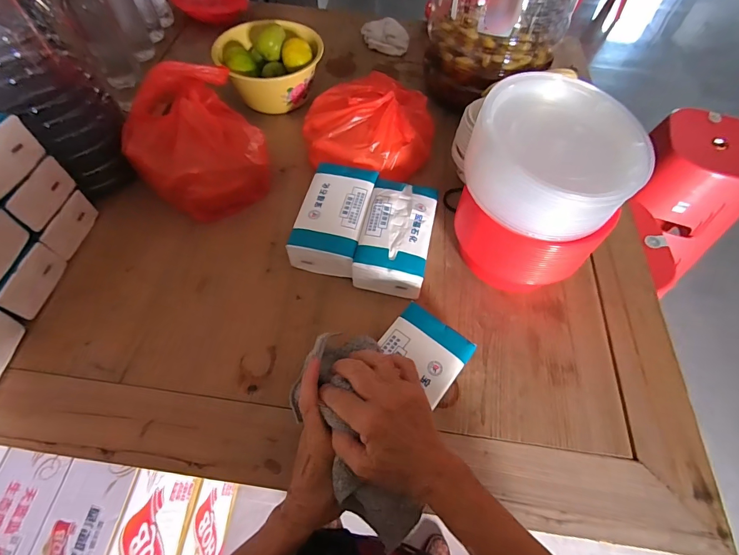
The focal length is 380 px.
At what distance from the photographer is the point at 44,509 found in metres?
0.59

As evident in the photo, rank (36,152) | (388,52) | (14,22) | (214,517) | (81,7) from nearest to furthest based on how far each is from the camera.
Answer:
(36,152) < (14,22) < (81,7) < (388,52) < (214,517)

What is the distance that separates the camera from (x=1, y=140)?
416mm

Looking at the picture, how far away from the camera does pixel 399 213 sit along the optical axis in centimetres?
50.1

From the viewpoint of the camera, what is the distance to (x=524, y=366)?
46.1cm

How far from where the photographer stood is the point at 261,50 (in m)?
0.66

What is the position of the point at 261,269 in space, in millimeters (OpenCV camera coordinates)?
(-149, -11, 524)

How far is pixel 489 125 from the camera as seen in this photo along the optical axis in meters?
0.38

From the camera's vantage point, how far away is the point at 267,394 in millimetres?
439

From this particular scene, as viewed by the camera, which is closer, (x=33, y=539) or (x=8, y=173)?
(x=8, y=173)

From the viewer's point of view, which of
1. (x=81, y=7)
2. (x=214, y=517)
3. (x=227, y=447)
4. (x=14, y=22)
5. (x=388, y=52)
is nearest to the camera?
(x=227, y=447)

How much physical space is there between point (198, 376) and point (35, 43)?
1.782ft

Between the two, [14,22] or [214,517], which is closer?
[14,22]

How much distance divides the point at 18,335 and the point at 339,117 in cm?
51.2

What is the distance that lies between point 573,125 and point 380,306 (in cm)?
29.8

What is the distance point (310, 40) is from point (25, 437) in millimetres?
715

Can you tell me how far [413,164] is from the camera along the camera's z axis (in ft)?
2.00

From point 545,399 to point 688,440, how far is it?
151mm

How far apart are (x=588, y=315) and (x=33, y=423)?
2.199 ft

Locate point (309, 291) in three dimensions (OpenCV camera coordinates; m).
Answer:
(-0.080, 0.019, 0.507)

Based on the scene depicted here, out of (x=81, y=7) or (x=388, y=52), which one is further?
(x=388, y=52)

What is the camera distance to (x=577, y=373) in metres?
0.46

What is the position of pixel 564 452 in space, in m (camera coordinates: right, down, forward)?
(0.213, 0.190, 0.413)
